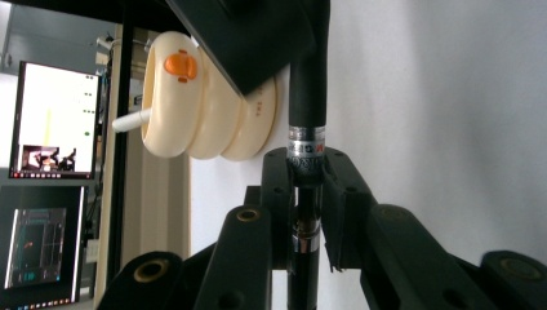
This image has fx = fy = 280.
> How far back from the lens is the spot at pixel [9, 147]? In cm, please. Return JSON.
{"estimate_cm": 164.4}
> Is the spot at pixel [170, 84] out past 8 cm from the camera? Return JSON.
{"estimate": true}
> The spot at pixel [88, 154] is it farther from camera than the spot at pixel [280, 36]? Return JSON.
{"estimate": true}
> Distance of the spot at pixel [377, 47] from the lens? In cm, please. Return JSON.
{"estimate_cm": 15.7}
> What's the depth to the spot at pixel [315, 85]? In cm, please. Return JSON.
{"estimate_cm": 7.9}
